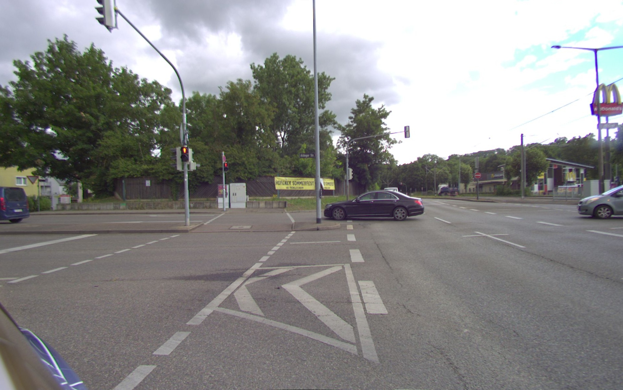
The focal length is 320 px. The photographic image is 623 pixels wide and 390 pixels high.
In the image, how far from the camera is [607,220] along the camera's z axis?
525 inches

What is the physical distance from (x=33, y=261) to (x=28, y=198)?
10290 mm

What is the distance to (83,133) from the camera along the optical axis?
84.0ft

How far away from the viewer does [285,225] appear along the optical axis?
556 inches

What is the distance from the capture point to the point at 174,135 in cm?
2741

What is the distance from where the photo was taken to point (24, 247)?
9.54 m

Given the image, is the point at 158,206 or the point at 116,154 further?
the point at 116,154

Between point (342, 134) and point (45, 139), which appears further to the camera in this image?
point (342, 134)

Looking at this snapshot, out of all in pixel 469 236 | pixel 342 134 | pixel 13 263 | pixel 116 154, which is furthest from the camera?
pixel 342 134

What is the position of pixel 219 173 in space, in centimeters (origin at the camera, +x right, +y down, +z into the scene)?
(-668, -153, 2489)

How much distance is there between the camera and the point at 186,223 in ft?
52.1

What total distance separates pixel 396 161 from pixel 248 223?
2949 cm

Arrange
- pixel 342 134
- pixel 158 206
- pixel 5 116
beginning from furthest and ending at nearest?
1. pixel 342 134
2. pixel 5 116
3. pixel 158 206

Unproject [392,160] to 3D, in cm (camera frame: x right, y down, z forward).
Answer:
(1096, -420, 4147)

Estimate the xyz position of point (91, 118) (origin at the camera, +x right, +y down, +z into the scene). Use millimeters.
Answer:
(-16370, -5556, 24657)

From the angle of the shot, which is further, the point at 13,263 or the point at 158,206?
the point at 158,206

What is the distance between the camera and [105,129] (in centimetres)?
2596

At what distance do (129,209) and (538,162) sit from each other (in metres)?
67.4

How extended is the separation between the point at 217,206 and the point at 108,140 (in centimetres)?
1021

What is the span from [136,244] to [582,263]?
432 inches

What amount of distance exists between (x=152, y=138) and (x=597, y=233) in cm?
2708

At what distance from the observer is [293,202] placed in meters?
25.5

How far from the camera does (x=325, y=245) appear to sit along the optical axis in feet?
29.8
